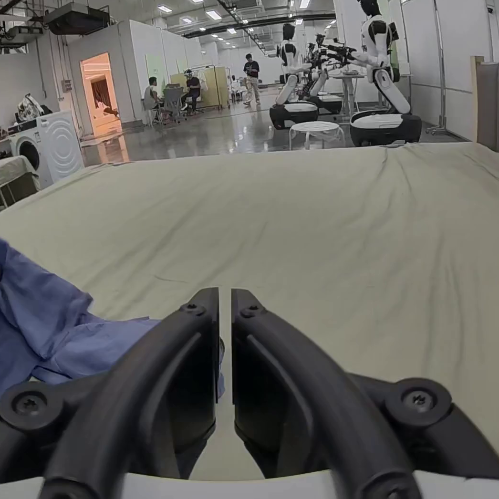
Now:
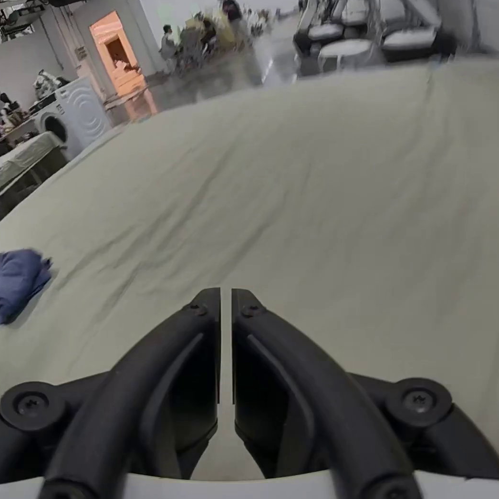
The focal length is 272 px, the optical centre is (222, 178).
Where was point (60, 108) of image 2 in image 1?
[37, 136]
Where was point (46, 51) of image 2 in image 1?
[34, 76]
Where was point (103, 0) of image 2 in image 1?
[98, 39]
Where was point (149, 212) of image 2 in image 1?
[118, 248]
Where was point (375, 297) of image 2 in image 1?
[308, 330]
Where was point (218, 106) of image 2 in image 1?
[190, 165]
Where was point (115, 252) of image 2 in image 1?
[83, 277]
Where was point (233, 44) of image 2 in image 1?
[213, 106]
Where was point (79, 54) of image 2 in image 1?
[65, 86]
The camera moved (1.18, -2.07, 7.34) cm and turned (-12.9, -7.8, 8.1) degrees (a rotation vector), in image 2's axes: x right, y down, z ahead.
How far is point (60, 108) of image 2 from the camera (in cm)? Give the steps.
Match in image 1: (37, 136)
Lens distortion: too large to triangulate
Estimated depth: about 239.4 cm
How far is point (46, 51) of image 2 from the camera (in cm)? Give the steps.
Match in image 1: (34, 76)
Lens distortion: too large to triangulate
Estimated depth: about 628.0 cm
